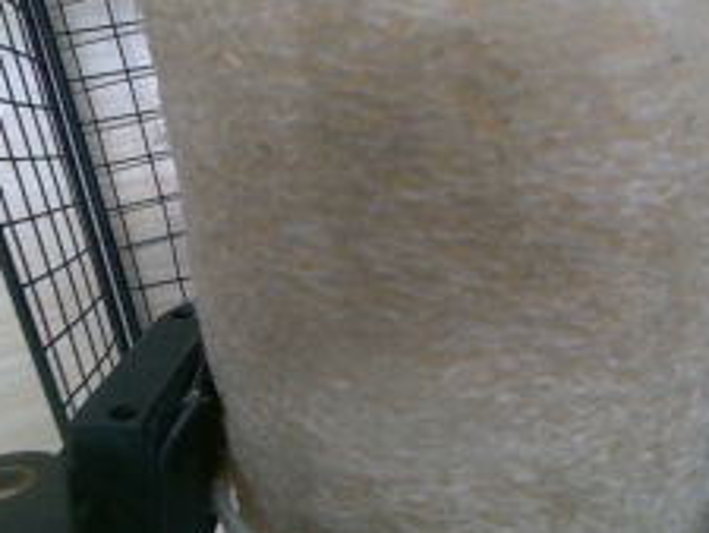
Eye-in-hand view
Seen from the camera, the surface at (115, 1) lies at a depth of 20.6 centimetres.
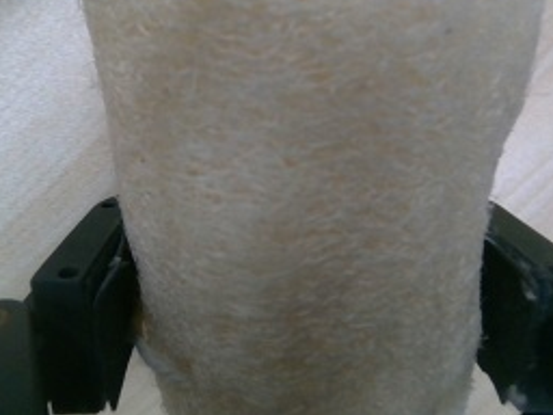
Seen from the camera, the surface at (27, 180) lies at a depth of 9.8 centimetres.
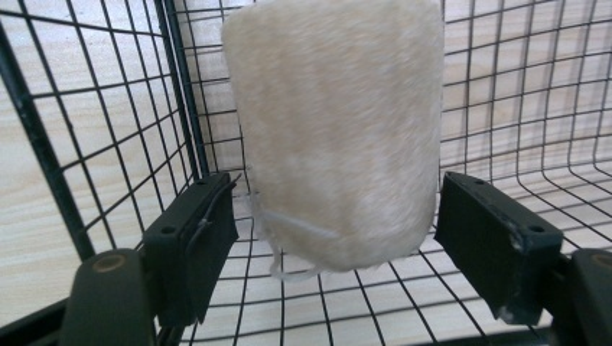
Seen from the camera, the surface at (347, 330) lies at a depth of 18.2 centimetres.
